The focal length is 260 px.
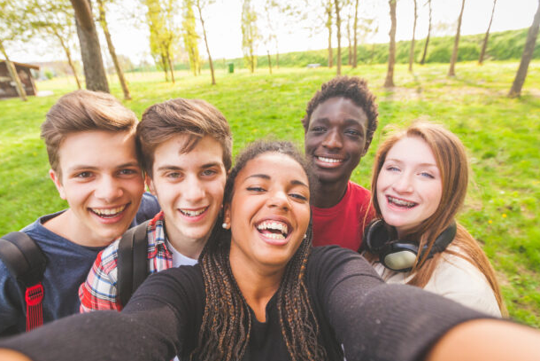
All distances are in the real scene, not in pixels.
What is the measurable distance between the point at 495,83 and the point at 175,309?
16.5 meters

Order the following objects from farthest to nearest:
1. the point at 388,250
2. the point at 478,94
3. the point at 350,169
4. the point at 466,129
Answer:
the point at 478,94, the point at 466,129, the point at 350,169, the point at 388,250

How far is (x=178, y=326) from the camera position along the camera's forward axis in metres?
1.14

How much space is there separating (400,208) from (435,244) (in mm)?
331

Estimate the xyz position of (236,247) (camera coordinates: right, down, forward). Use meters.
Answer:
(-0.23, 0.45, 1.69)

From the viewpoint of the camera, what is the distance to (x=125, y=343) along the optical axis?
32.0 inches

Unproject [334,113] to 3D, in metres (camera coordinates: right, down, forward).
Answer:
(0.62, -0.66, 2.76)

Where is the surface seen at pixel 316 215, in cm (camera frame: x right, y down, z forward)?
(43, 36, 258)

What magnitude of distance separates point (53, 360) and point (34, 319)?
1423mm

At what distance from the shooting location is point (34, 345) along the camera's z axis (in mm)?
598

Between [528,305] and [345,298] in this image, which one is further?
[528,305]

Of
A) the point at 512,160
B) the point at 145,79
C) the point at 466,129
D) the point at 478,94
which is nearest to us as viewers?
the point at 512,160

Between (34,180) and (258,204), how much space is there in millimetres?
7149

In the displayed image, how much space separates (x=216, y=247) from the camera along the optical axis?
1.72 metres

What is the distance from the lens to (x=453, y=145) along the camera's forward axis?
2.06 m

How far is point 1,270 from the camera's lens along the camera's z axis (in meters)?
1.43

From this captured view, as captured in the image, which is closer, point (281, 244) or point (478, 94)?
point (281, 244)

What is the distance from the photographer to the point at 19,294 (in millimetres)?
1468

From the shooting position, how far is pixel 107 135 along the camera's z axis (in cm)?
167

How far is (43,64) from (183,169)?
3970 inches

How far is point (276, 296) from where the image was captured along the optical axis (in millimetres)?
1494

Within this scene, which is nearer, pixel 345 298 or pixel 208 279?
pixel 345 298

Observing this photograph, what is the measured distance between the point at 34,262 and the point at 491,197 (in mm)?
6451
